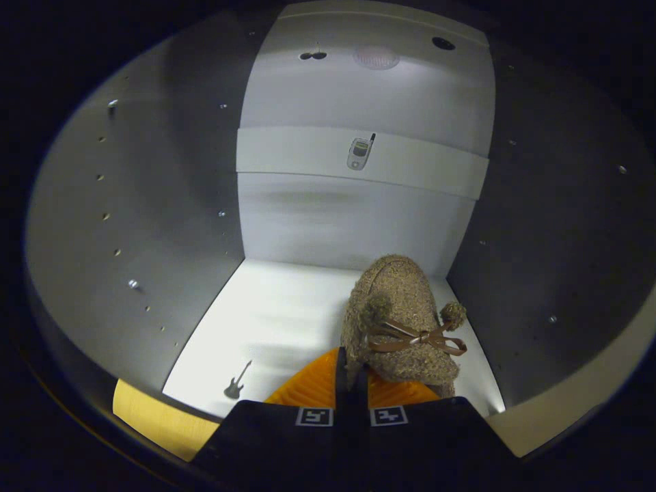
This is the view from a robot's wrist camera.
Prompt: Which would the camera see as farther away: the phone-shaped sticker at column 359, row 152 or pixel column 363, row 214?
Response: pixel column 363, row 214

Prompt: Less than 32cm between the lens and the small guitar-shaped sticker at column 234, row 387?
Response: Yes.

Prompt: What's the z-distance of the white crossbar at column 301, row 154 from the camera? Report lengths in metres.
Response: 0.268

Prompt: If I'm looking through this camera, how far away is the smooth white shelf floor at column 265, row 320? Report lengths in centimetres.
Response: 24.2

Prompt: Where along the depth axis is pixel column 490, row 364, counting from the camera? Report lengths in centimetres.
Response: 16.9

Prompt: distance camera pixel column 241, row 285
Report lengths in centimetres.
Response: 29.7

